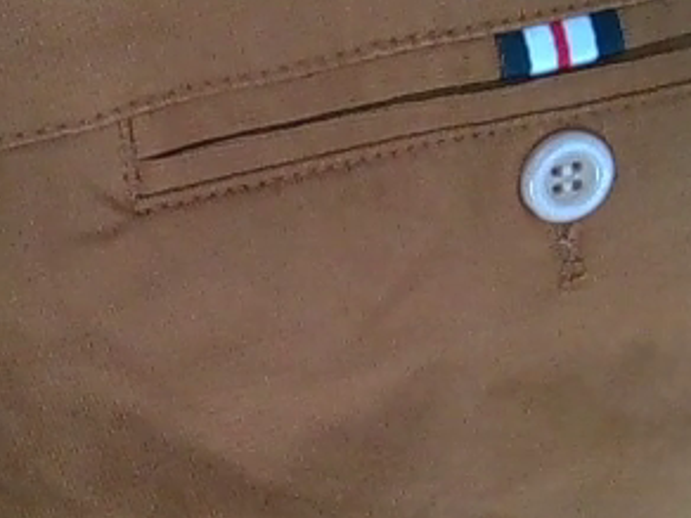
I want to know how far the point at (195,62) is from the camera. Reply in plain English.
The camera sees the point at (195,62) at a depth of 0.158 meters.
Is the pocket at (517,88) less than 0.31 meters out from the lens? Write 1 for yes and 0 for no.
1
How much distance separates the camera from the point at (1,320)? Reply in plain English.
The distance between the lens and the point at (1,320) is 0.149 meters.
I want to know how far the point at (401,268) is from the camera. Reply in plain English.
The camera is separated from the point at (401,268) by 0.176 meters.
